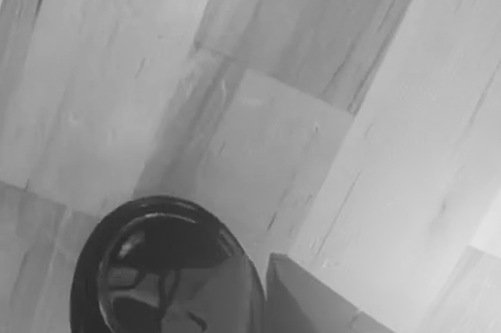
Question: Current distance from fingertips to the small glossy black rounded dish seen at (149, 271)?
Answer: 2.8cm

